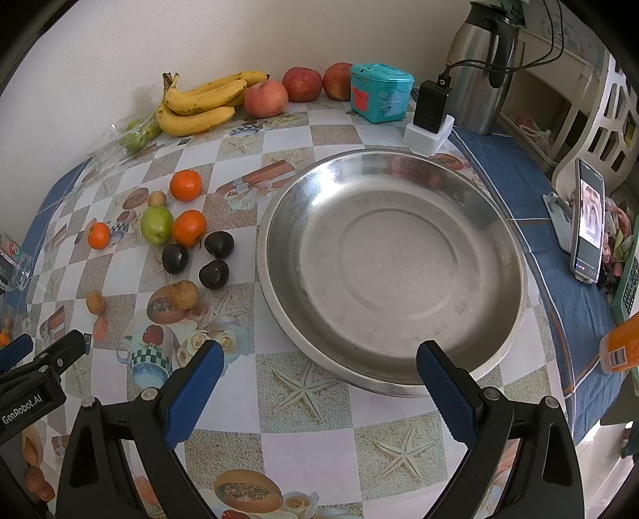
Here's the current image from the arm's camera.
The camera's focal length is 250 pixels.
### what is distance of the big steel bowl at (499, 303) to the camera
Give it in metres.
0.170

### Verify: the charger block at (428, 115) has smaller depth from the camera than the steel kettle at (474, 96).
yes

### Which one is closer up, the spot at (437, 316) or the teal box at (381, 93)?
spot at (437, 316)

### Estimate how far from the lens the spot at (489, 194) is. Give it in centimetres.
24.6

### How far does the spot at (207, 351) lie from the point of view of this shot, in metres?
0.095

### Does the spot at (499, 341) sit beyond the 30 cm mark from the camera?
no

